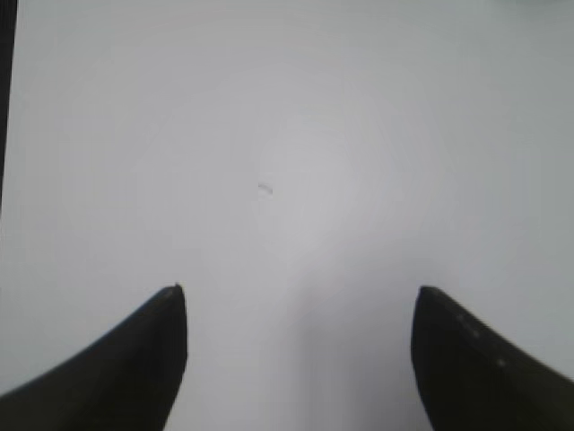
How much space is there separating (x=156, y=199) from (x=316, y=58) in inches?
6.83

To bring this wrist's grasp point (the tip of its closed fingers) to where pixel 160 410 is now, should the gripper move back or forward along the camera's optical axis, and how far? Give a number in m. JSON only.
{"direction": "back", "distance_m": 0.020}

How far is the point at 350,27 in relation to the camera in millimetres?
362

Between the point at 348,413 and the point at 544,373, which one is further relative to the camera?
the point at 348,413

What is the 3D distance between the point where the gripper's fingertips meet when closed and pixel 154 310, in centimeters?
3.9

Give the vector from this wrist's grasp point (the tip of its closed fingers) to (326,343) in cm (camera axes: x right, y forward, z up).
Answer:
(2.4, 19.8, -6.9)

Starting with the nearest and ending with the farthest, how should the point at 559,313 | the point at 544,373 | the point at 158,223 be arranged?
the point at 544,373 < the point at 559,313 < the point at 158,223

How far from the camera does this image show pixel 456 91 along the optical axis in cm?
33.7

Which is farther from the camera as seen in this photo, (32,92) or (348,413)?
(32,92)

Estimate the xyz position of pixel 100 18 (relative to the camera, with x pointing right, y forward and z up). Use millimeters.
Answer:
(-169, 396, 164)

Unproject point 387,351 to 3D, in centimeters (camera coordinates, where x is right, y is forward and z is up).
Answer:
(6.8, 31.0, -10.4)

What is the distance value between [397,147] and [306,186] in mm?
76

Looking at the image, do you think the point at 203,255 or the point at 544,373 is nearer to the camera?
the point at 544,373

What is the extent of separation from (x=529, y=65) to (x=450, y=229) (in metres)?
0.138

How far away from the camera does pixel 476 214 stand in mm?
317

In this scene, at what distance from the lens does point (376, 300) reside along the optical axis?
31.8 centimetres

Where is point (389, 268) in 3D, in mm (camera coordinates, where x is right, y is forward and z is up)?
(73, 320, -47)

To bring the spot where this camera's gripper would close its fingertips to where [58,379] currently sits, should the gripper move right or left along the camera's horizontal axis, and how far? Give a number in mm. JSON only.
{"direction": "left", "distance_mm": 41}

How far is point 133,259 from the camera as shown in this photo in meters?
0.349

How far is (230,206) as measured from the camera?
0.347 metres

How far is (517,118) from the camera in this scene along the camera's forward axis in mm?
325

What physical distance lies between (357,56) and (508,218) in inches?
6.65

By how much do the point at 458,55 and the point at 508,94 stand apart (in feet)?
0.157

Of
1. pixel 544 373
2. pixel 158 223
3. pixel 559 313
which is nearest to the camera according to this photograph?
pixel 544 373

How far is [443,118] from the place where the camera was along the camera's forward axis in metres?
0.335

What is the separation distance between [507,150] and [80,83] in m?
0.352

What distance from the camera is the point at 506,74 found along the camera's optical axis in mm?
333
